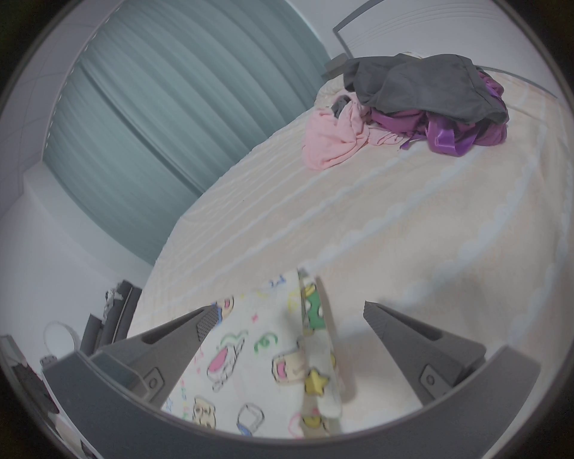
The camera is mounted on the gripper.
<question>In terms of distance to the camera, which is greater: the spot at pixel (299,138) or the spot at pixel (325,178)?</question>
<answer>spot at pixel (299,138)</answer>
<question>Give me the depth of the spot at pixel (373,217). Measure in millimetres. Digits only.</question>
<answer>154</answer>
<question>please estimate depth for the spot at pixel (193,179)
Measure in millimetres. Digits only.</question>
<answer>1304</answer>
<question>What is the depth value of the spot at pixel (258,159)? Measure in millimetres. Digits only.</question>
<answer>669</answer>
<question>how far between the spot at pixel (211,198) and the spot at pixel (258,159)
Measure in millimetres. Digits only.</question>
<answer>331</answer>
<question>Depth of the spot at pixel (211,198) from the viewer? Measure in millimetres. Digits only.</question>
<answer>775</answer>
